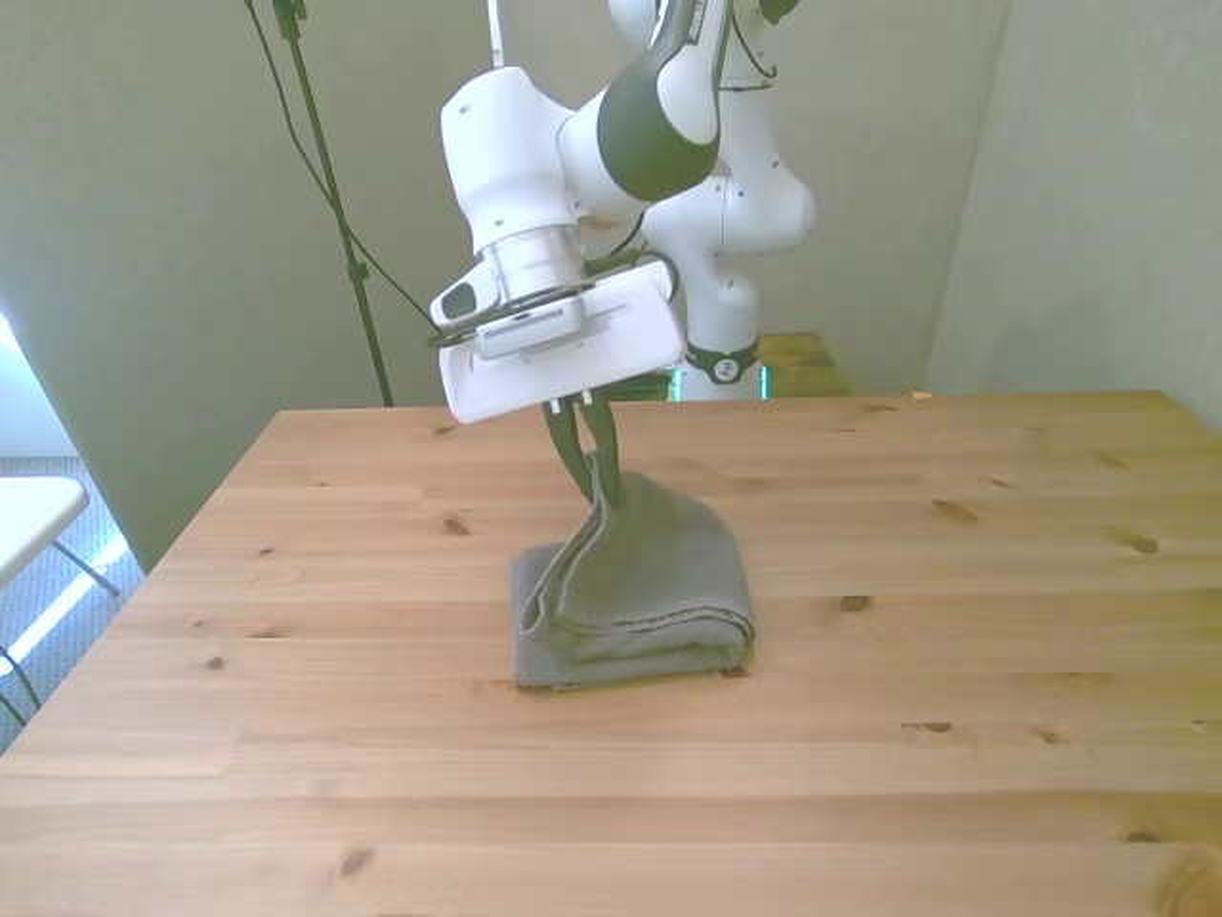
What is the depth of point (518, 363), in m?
0.61
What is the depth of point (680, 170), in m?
0.56
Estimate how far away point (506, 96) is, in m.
0.56
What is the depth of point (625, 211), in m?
0.62
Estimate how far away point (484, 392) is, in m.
0.62
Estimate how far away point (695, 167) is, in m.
0.57
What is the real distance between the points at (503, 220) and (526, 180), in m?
0.03
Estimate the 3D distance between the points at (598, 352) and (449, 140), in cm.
19.6
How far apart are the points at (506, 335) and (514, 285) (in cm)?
5.0
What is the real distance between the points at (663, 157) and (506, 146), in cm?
11.6
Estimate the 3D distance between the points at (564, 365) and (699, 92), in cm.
22.7
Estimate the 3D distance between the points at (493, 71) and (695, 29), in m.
0.16
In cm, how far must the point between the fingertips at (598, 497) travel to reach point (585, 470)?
2.8
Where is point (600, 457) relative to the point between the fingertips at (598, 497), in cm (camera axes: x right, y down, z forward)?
0.2, -3.3, -1.8
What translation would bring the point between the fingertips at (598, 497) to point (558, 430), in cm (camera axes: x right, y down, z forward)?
-3.3, -5.5, -1.4
